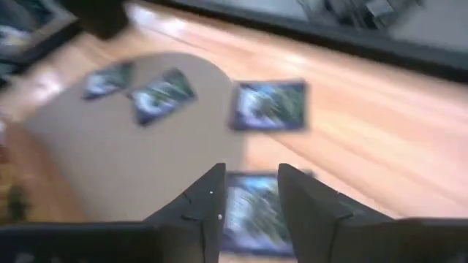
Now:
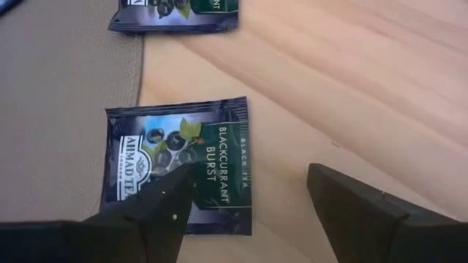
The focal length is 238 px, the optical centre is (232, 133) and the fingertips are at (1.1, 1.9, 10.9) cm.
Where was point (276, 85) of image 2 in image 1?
[331, 164]
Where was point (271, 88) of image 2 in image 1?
[328, 165]
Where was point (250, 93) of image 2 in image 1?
[312, 166]
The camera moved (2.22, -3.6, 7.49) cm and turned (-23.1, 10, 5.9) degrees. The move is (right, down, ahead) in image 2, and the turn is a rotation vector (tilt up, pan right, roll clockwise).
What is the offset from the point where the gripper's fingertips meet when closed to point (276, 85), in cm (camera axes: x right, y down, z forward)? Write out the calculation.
In image 1: (331, 164)
Lens distortion: small
With the camera's turn undone = (331, 164) rotated by (23.1, -10, -5.9) degrees = (285, 59)
Shift in y = 59 - 85 = -26 px
Pixels from centre = 59 - 133 = -74 px
Depth = (focal length * move down - pixels from centre * move ahead) / shift = (238 * (-3.6) - (-74) * 7.49) / (-26) = (-856.8 - (-554.26)) / (-26) = -302.54 / (-26) = 11.6 cm
Right of the camera = (x - centre x) * depth / focal length = (276 - 232) * 11.6 / 238 = 2.1 cm
Down from the camera = (y - centre y) * depth / focal length = (85 - 133) * 11.6 / 238 = -2.3 cm
Offset = (right, down, depth) - fingertips = (2.1, -2.3, 11.6) - (1.1, 1.9, 10.9) = (1.0, -4.2, 0.7) cm
Between the fingers? no
